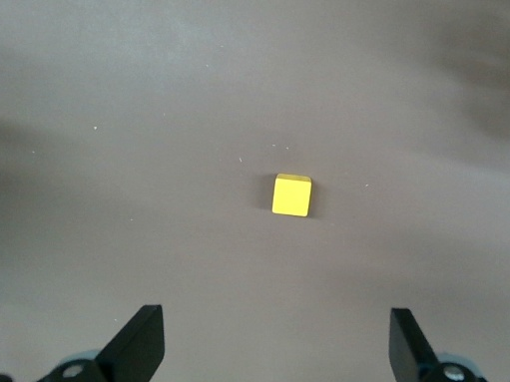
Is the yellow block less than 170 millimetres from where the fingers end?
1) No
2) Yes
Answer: 1
